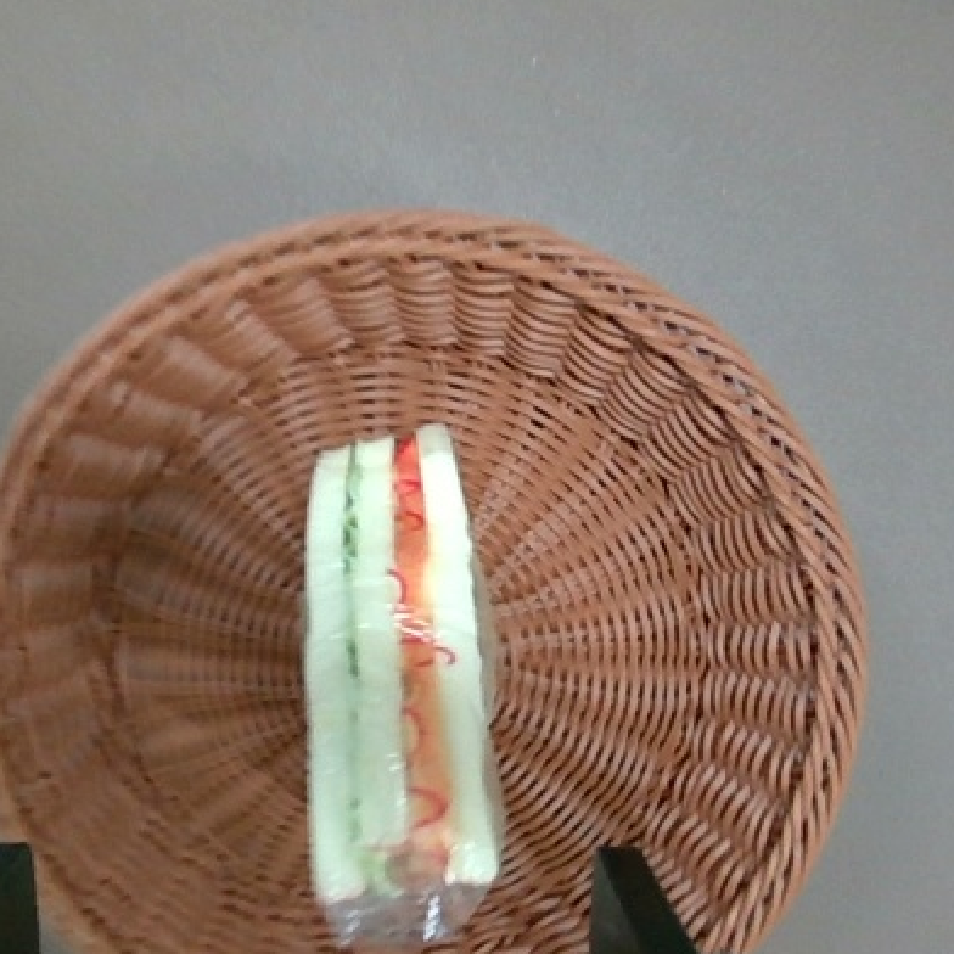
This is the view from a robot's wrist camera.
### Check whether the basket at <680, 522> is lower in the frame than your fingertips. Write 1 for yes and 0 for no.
0.

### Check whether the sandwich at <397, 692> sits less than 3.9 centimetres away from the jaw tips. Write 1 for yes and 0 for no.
0

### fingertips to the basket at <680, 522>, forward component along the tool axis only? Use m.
The basket at <680, 522> is 0.181 metres ahead.

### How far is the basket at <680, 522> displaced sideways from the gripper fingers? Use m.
Just about 0.116 metres right.

